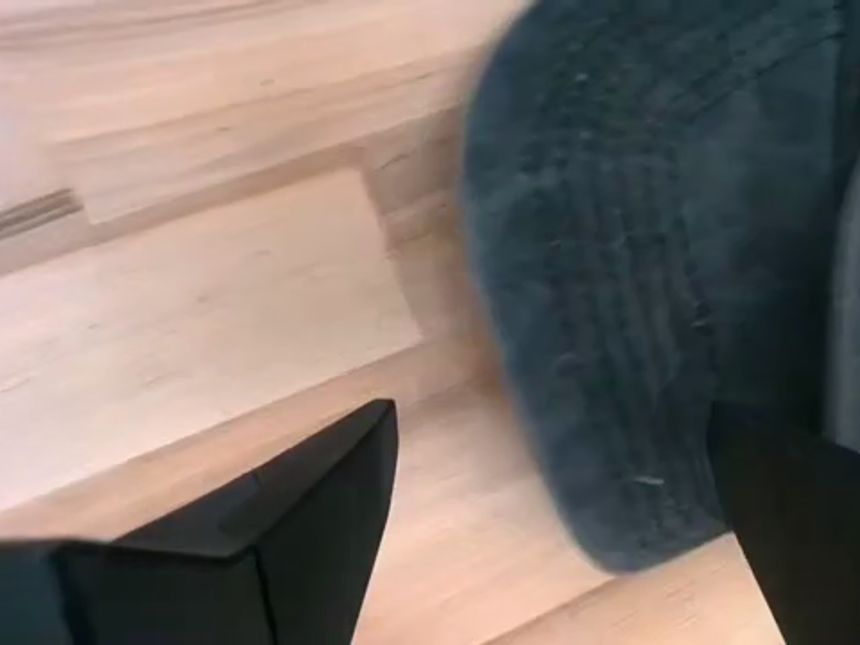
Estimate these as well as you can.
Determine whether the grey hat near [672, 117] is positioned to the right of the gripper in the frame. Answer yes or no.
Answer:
yes
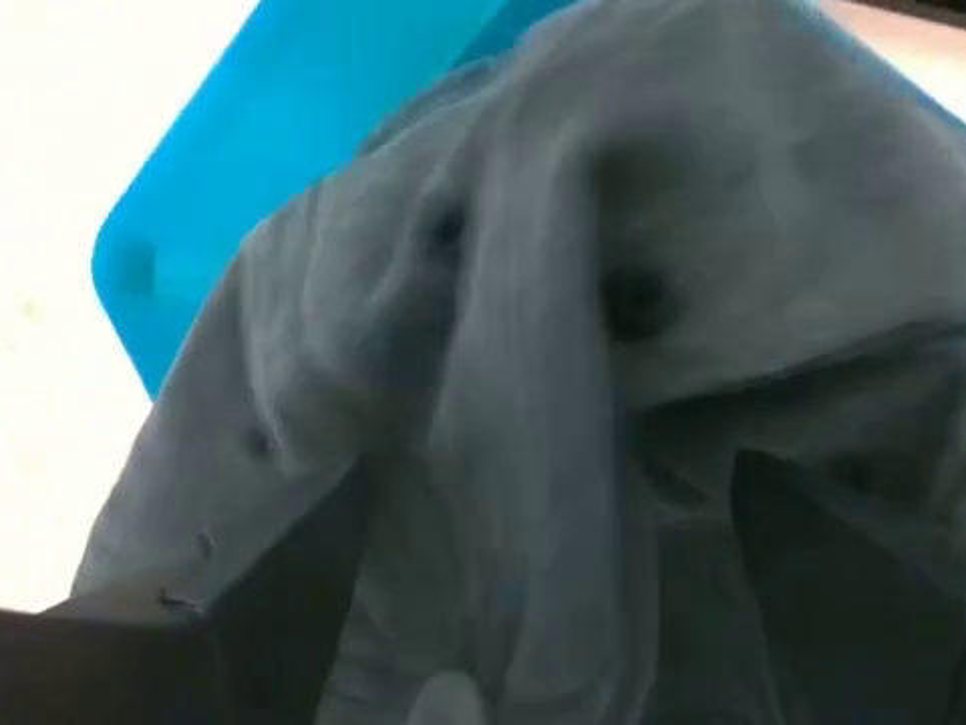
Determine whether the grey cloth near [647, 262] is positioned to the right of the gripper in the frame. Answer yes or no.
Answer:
yes
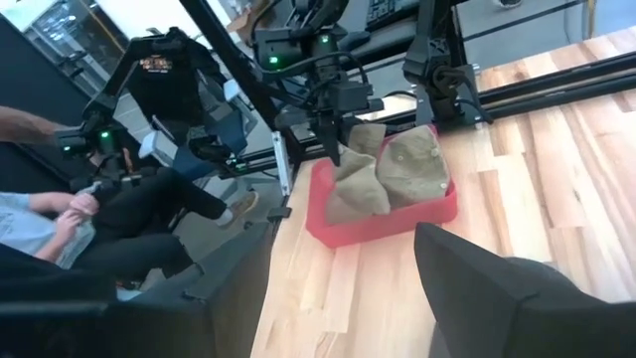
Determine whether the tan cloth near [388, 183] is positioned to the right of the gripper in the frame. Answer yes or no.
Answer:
yes
